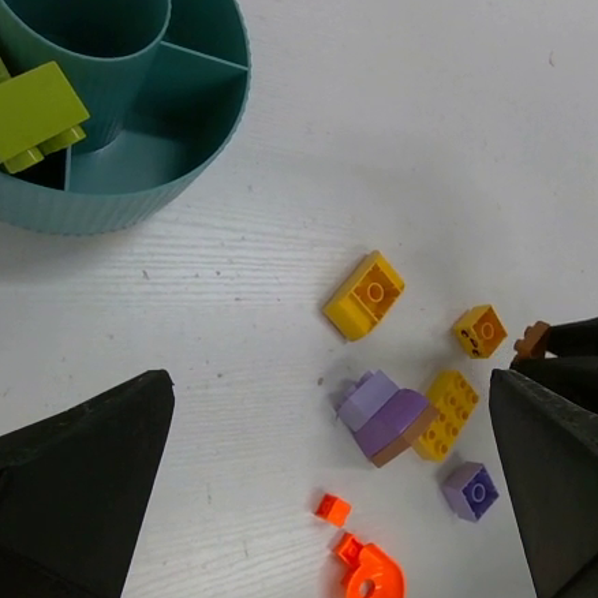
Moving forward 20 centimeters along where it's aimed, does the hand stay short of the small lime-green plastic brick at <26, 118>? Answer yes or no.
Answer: No.
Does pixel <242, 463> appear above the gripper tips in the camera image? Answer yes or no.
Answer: No.
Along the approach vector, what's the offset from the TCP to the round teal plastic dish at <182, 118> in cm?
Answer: 18.3 centimeters.
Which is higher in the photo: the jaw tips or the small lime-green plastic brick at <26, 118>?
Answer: The small lime-green plastic brick at <26, 118>.
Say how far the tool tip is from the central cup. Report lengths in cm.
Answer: 19.9 centimeters.
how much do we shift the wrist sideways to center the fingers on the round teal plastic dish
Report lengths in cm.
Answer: Left 8.2 centimeters.
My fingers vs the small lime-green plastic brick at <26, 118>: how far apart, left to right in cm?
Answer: Left 9.6 centimeters.
